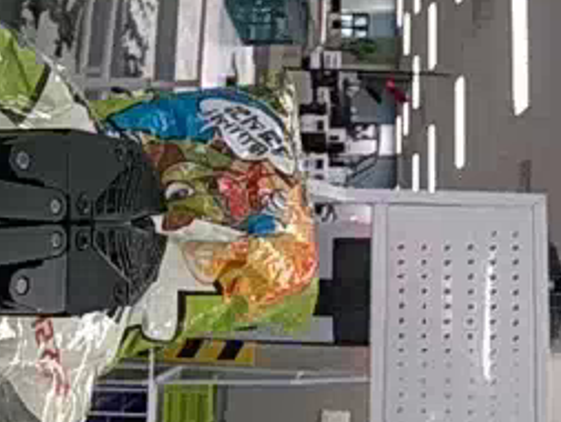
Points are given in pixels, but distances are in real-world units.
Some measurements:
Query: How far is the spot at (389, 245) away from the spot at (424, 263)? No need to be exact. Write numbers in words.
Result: four centimetres
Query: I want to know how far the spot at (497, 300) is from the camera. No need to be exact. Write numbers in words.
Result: fifty centimetres
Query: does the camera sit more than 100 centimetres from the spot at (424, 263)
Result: no
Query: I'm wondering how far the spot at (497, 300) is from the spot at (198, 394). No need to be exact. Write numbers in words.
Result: one hundred sixty-five centimetres
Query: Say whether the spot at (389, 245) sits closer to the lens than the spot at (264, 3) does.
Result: yes
